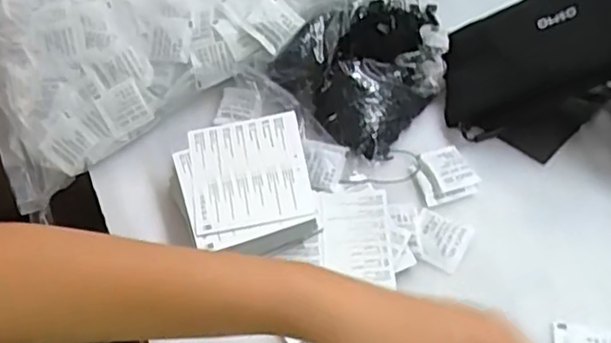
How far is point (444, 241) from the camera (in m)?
0.464
